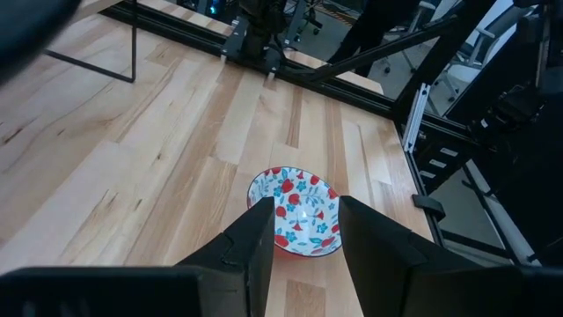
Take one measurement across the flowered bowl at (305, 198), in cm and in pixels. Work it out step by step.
True size: about 10.3 cm
Edges: (294, 167), (294, 253)
Size in pixels = 253 - 167 = 86 px
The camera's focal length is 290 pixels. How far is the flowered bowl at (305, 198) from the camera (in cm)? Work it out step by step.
Distance from the camera = focal length * true size / size in pixels = 290 * 10.3 / 86 = 34.7 cm
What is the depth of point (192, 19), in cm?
69.1
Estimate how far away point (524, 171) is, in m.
2.033
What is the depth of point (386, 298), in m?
0.070
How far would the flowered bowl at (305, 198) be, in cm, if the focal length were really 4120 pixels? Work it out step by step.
Distance from the camera = focal length * true size / size in pixels = 4120 * 10.3 / 86 = 493.4 cm
